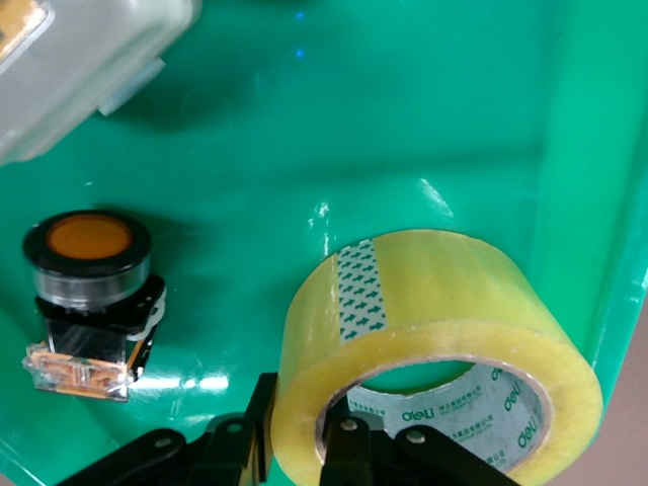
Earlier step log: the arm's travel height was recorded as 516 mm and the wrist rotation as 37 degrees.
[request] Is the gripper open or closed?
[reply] The gripper is partly open, with its fingers on either side of the tape roll's wall.
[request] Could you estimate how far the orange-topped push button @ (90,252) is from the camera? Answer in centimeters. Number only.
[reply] 11.5
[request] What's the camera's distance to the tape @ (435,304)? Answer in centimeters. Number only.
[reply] 11.0
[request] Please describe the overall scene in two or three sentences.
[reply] The scene is a view into a shiny green container holding a large roll of clear yellowish tape and a push button with an orange top and a black and metallic body. A pale, translucent object is partly visible in the upper left corner. Black gripper fingers extend from the bottom edge, with one of them reaching into the opening of the tape roll.
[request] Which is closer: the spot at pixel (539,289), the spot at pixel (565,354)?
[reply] spot at pixel (565,354)
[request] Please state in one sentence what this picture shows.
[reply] The picture shows a robotic gripper at a roll of yellowish transparent tape in a glossy green container, with an orange-topped push button and part of a pale translucent object also in view.
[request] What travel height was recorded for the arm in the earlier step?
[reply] The recorded travel height was 516 mm.
